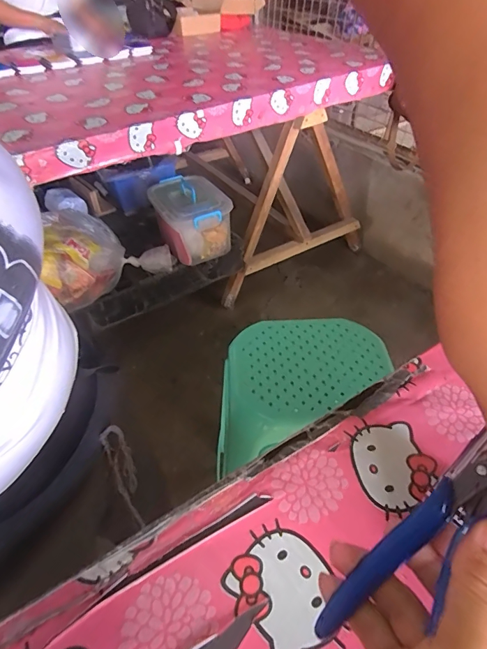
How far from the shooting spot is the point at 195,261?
4.834ft

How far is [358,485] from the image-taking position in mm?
349

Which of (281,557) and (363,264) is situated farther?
(363,264)

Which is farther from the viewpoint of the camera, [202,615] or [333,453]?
[333,453]

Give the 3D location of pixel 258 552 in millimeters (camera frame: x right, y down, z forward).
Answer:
(12, 180, 313)

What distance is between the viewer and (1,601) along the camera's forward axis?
0.35 m

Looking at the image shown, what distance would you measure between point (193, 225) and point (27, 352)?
112.0 cm

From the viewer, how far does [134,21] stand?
188.0cm

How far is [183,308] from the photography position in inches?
69.52

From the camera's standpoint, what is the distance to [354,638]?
0.905 feet

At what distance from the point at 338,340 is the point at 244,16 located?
1920mm

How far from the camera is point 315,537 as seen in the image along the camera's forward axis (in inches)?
12.61

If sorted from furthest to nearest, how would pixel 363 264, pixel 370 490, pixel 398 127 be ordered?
pixel 363 264 → pixel 398 127 → pixel 370 490

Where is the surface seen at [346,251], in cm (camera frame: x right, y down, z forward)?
(52.1, -36.9, 200.6)

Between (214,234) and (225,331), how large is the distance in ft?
1.44

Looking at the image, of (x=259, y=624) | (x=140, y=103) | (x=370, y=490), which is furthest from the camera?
(x=140, y=103)

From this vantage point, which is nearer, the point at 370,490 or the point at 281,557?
the point at 281,557

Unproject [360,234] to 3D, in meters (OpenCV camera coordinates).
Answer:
(0.597, -0.458, 2.021)

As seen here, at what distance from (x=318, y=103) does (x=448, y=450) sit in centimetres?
128.4

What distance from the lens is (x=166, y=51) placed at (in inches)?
63.29

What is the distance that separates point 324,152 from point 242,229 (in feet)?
2.04

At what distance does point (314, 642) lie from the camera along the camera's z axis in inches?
10.83

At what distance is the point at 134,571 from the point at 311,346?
0.58 m
